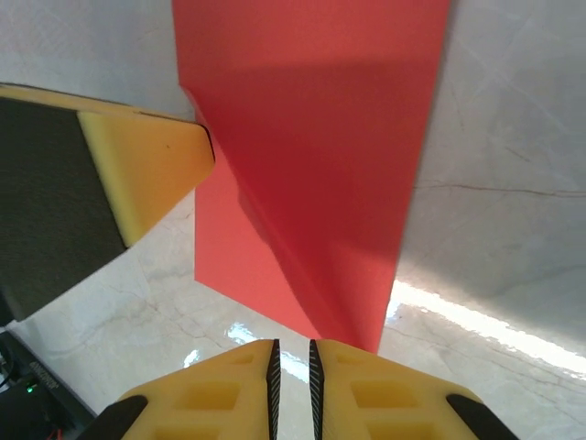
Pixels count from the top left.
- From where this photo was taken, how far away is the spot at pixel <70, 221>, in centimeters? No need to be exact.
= 9
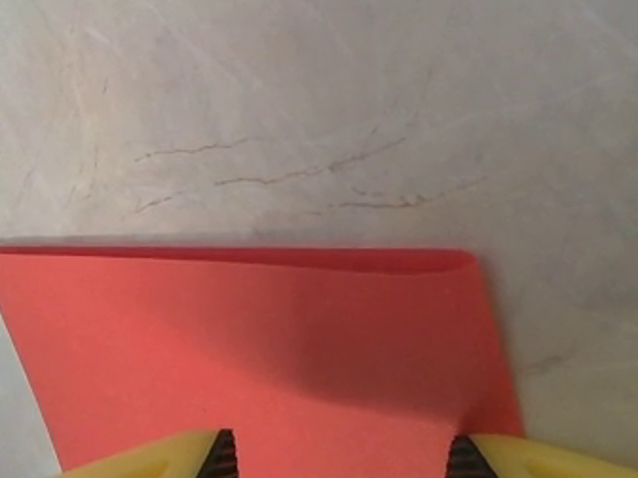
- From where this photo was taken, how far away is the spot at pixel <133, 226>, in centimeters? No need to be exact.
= 11
